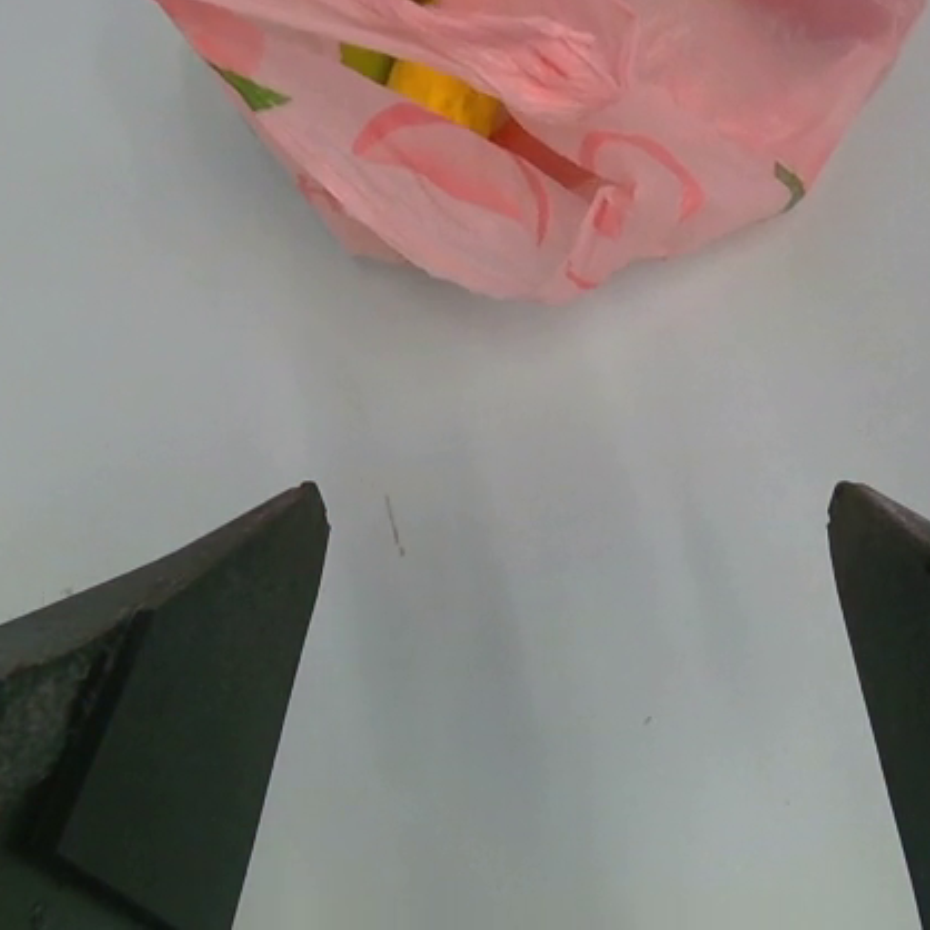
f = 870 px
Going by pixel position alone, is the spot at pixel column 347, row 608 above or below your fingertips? Below.
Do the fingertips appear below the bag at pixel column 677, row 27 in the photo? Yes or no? Yes.
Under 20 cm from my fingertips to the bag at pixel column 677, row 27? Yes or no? No.
